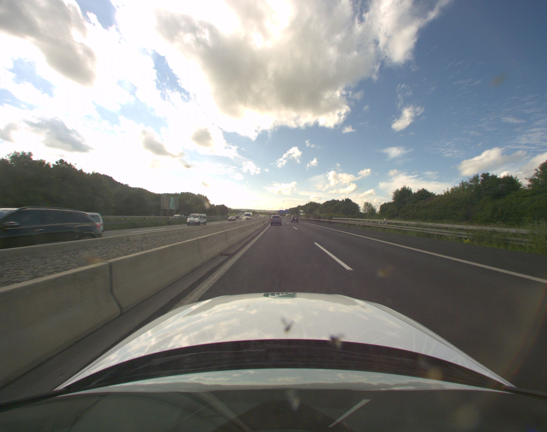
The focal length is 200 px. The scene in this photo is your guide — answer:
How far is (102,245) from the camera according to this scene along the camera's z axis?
5.94 m

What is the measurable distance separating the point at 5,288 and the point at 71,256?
203 cm

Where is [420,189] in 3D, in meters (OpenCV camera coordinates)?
(38.64, -6.72, 55.30)

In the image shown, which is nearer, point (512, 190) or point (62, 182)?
point (512, 190)

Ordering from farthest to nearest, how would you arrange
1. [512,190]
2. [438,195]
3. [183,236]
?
[438,195], [512,190], [183,236]

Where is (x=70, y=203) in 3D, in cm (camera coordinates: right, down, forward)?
(-4271, -223, 4219)

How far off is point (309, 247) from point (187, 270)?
5874 mm

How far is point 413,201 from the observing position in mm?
54865

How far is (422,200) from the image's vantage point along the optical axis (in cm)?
5197

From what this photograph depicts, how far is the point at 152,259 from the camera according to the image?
14.4 ft

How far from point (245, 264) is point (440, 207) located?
176 ft

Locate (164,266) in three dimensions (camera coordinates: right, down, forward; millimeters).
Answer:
(-2644, 1202, 4782)

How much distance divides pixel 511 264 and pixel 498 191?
4443 centimetres

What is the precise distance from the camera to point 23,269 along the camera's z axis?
3433 mm

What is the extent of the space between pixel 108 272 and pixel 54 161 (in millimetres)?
59808

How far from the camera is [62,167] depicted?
136 ft

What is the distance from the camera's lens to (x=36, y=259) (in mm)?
4034

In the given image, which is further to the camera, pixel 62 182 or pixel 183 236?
pixel 62 182

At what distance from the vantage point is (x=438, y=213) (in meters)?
45.6

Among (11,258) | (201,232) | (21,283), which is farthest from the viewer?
(201,232)

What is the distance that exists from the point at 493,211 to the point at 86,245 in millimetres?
51018

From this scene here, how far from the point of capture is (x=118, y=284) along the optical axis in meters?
3.45

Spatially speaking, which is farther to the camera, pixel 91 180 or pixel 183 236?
pixel 91 180
